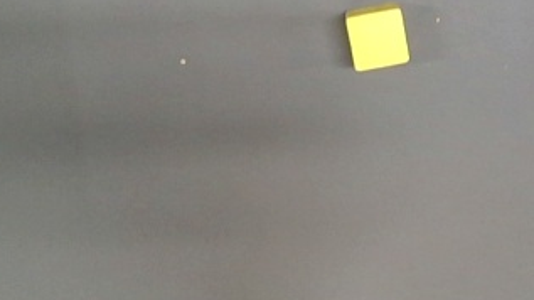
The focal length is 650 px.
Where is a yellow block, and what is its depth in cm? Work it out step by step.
Position in the image: (376, 29)
Edge pixels: (372, 7), (382, 66)
Apparent size = sqrt((382 - 372)^2 + (66 - 7)^2) = 60 px
Physical size ≈ 5.4 cm
Depth = focal length * physical size / apparent size = 650 * 5.4 / 60 = 58.5 cm
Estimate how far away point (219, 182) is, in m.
0.665
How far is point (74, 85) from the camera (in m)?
0.637
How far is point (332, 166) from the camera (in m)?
0.661
